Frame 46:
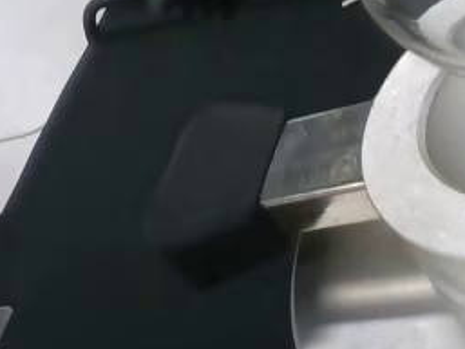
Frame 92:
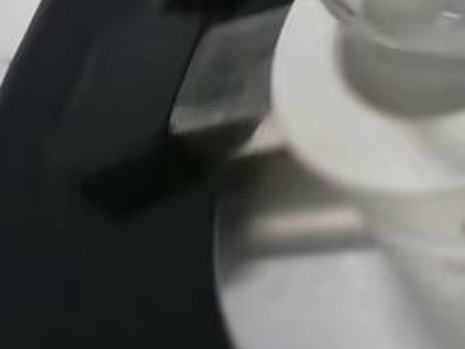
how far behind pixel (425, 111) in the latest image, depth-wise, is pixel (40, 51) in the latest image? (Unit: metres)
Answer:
My estimate is 0.355 m.
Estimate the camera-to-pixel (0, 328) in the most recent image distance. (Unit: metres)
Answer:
Around 0.414 m.
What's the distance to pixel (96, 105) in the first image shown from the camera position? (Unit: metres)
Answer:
Roughly 0.546 m from the viewpoint.
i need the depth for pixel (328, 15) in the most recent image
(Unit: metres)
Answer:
It's 0.190 m away.
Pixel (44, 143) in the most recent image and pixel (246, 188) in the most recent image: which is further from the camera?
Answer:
Farther: pixel (44, 143) in the most recent image
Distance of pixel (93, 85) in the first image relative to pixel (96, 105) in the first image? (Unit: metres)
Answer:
They're about 0.019 m apart.
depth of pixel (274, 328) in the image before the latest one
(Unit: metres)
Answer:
Depth: 0.382 m.
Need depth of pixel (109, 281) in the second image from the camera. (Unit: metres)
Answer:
0.391 m or so.
